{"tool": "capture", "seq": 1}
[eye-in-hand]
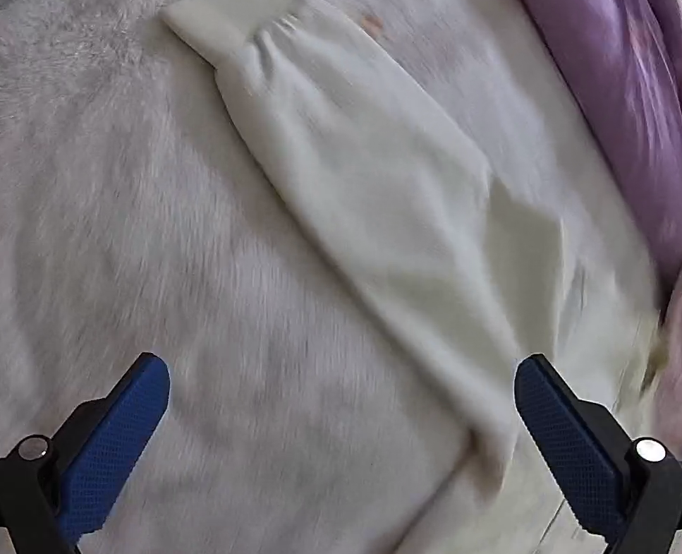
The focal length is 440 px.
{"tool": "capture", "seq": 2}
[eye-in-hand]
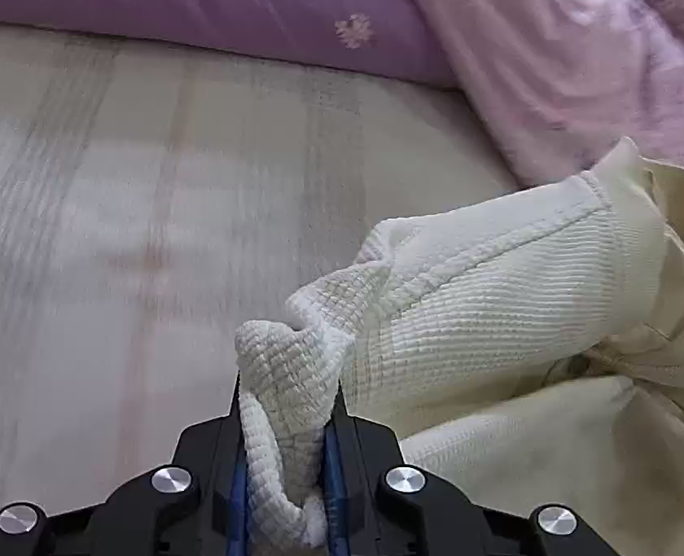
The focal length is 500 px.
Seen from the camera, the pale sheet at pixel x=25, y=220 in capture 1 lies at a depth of 20.9 centimetres.
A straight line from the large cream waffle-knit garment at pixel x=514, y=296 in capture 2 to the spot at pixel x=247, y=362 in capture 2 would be 8.2 centimetres long.
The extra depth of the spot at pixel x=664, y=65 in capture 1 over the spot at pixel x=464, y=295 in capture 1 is 14.6 centimetres.
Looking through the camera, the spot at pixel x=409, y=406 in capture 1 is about 34.6 centimetres away.
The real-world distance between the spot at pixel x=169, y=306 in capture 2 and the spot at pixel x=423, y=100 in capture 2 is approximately 30.1 centimetres.
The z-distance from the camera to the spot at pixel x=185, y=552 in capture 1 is 25.7 centimetres.
